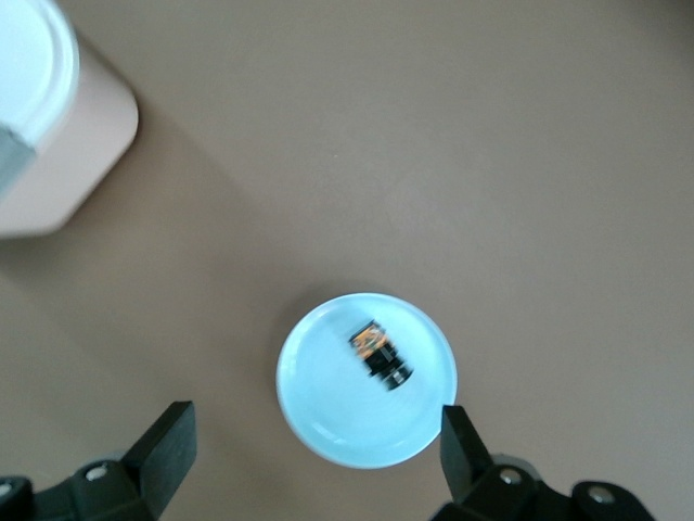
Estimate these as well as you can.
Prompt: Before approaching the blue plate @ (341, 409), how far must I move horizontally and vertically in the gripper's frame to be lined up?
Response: Right by 0.4 cm; down by 13.3 cm.

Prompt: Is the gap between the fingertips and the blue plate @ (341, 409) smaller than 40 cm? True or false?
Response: True.

